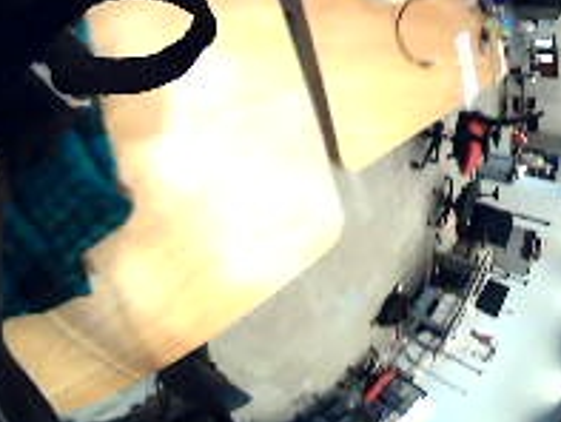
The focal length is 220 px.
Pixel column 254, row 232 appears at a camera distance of 18.2 cm.
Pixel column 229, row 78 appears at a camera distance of 13.5 cm.
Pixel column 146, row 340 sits 15.9 cm from the camera.
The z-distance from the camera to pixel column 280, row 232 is 19.5 cm.
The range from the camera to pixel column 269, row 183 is 17.5 cm.
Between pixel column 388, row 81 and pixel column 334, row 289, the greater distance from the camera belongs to pixel column 334, row 289.
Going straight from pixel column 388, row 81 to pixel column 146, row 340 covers 43.0 cm.
